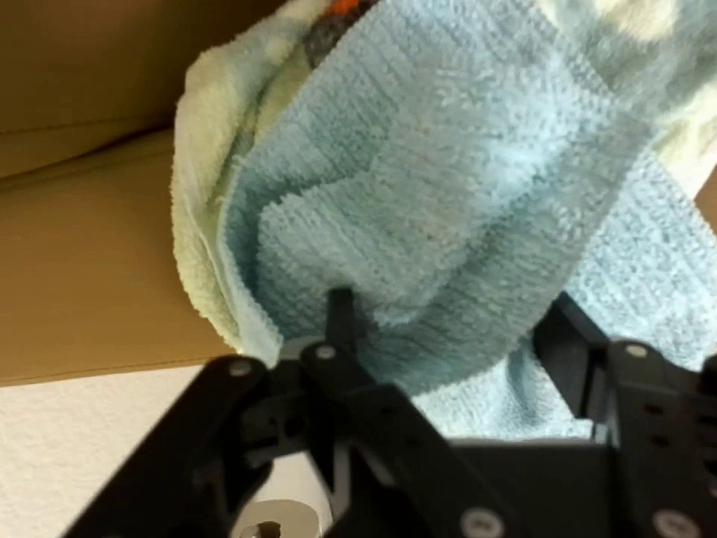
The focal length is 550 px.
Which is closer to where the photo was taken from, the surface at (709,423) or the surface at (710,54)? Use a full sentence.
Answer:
Between the surface at (709,423) and the surface at (710,54), the lens is nearest to the surface at (709,423).
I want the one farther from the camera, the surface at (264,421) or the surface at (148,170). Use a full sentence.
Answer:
Of the surface at (264,421) and the surface at (148,170), the more remote from the camera is the surface at (148,170).
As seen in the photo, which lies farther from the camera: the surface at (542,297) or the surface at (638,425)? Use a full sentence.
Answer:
Between the surface at (542,297) and the surface at (638,425), the greater distance from the camera belongs to the surface at (542,297).
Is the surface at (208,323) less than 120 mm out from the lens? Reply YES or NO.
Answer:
NO
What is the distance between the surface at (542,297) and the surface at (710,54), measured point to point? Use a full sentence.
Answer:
The segment joining the surface at (542,297) and the surface at (710,54) has a length of 96 mm.
